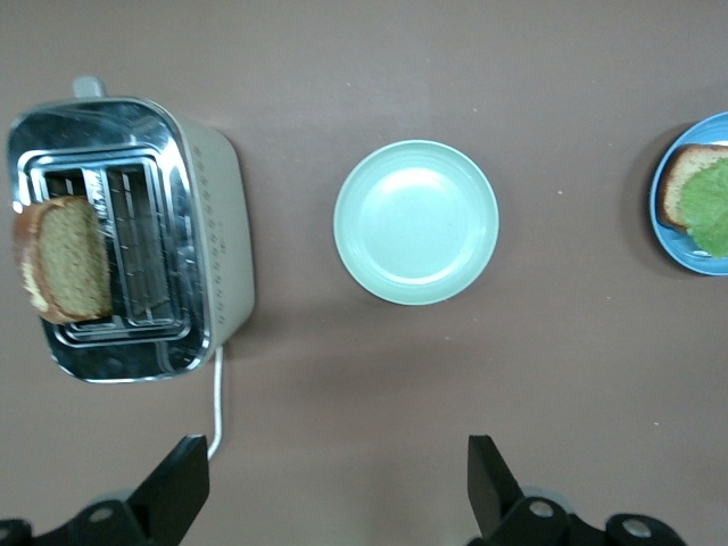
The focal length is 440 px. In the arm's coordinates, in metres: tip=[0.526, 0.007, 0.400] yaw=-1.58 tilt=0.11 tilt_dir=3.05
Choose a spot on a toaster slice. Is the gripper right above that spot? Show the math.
Toaster slice: at (66, 259)
Going straight down, the gripper lands at: (362, 263)
Error right in the image ≈ -0.241 m
Error up in the image ≈ 0.040 m
Image right, in the arm's axes = (cos(yaw), sin(yaw)) = (cos(-1.58), sin(-1.58)) = (-0.009, -1.000)
Image up, in the arm's axes = (-sin(yaw), cos(yaw)) = (1.000, -0.009)
Move = error right × image right + error up × image up = -0.241 × (-0.009, -1.000) + 0.040 × (1.000, -0.009) = (0.042, 0.241) m
Target = tip + move = (0.526, 0.007) + (0.042, 0.241) = (0.568, 0.248) m
Distance to move = √(0.042² + 0.241²) = 0.245 m
Lined up (within 0.02 m)? 0.245 ≥ 0.02, so no
